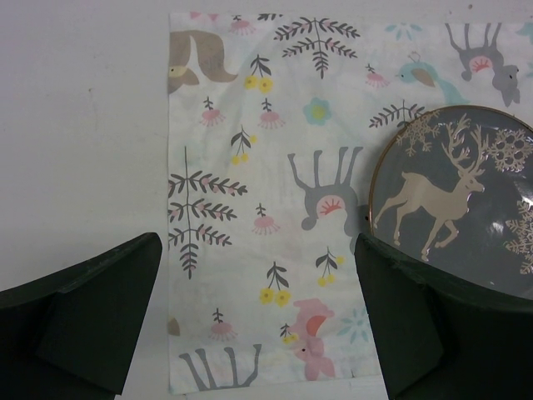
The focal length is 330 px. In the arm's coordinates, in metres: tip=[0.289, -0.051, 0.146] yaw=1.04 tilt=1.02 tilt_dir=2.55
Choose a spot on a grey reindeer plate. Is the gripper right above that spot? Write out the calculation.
Grey reindeer plate: pixel (452, 187)
Spot straight below the gripper: (247, 243)
Gap right in the picture ≈ 0.196 m
Gap up in the picture ≈ 0.052 m
Picture right, in the arm's axes = (cos(yaw), sin(yaw)) = (cos(1.04), sin(1.04)) = (0.506, 0.862)
Picture up, in the arm's axes = (-sin(yaw), cos(yaw)) = (-0.862, 0.506)
Move = gap right · picture right + gap up · picture up = 0.196 · (0.506, 0.862) + 0.052 · (-0.862, 0.506) = (0.054, 0.195) m
Goal = tip + move = (0.289, -0.051) + (0.054, 0.195) = (0.343, 0.144) m
Distance to move = √(0.054² + 0.195²) = 0.202 m
Lined up (within 0.02 m)? 0.202 ≥ 0.02, so no
